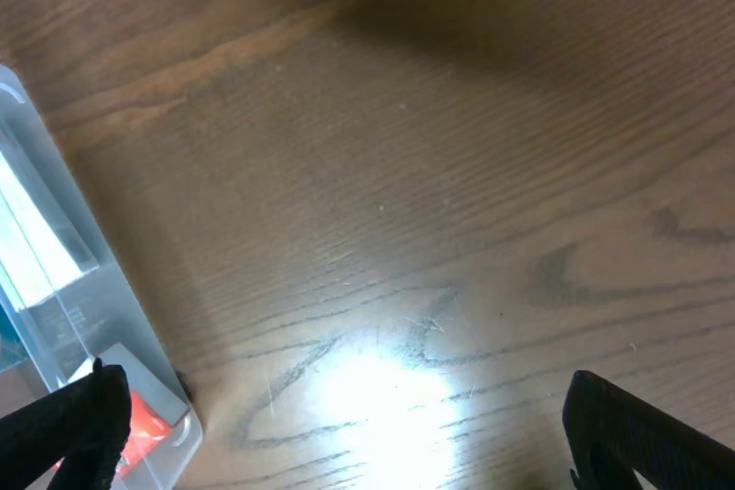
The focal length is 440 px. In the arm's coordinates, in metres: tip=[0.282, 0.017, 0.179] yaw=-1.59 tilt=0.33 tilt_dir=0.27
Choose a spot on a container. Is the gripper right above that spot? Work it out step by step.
Container: pixel (6, 188)
Spot straight below the gripper: (376, 265)
Gap right in the image ≈ -0.228 m
Gap up in the image ≈ 0.048 m
Image right, in the arm's axes = (cos(yaw), sin(yaw)) = (cos(-1.59), sin(-1.59)) = (-0.019, -1.000)
Image up, in the arm's axes = (-sin(yaw), cos(yaw)) = (1.000, -0.019)
Move = gap right * image right + gap up * image up = -0.228 * (-0.019, -1.000) + 0.048 * (1.000, -0.019) = (0.052, 0.227) m
Goal = tip + move = (0.282, 0.017) + (0.052, 0.227) = (0.334, 0.244) m
Length of the move = sqrt(0.052^2 + 0.227^2) = 0.233 m
Lined up (within 0.02 m)? 0.233 >= 0.02, so no
